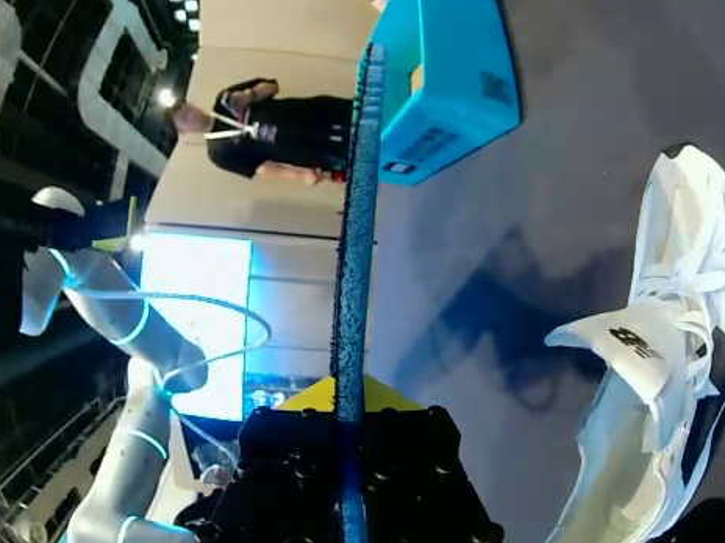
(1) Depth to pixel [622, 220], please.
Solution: It's about 22.0 cm away.
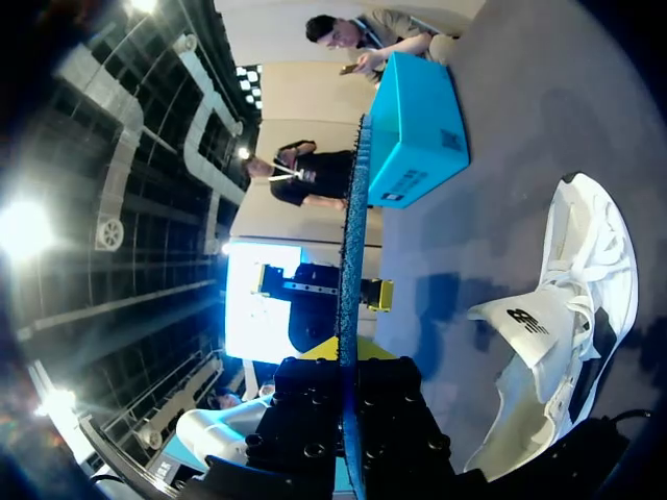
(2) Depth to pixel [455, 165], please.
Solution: It's about 34.8 cm away.
